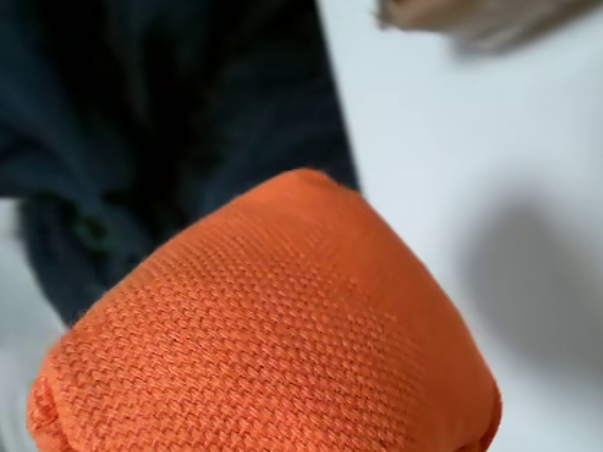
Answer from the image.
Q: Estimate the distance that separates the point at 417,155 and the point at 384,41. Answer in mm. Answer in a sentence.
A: As the crow flies, the point at 417,155 to the point at 384,41 is 62 millimeters.
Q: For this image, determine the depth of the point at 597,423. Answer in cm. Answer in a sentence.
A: The point at 597,423 lies at roughly 20.3 centimeters from the camera.
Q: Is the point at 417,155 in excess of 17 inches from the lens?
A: No.
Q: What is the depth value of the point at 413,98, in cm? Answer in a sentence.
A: The point at 413,98 lies at roughly 25.4 centimeters from the camera.
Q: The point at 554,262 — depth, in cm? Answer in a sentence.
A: The camera sees the point at 554,262 at a depth of 20.5 centimeters.
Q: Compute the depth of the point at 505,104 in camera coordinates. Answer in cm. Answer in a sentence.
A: From where the picture was taken, the point at 505,104 is about 21.0 centimeters away.
